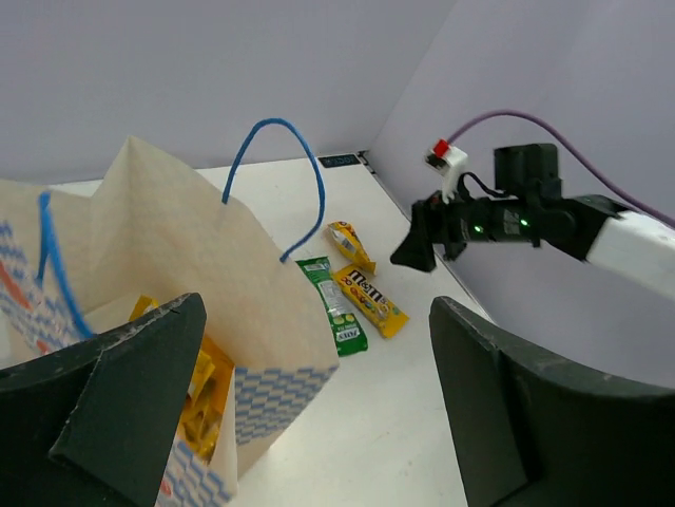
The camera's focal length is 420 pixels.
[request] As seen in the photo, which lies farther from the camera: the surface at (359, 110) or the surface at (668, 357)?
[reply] The surface at (359, 110)
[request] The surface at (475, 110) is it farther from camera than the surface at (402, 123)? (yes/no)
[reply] No
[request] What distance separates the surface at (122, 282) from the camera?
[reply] About 0.493 meters
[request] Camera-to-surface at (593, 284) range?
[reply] About 0.693 meters
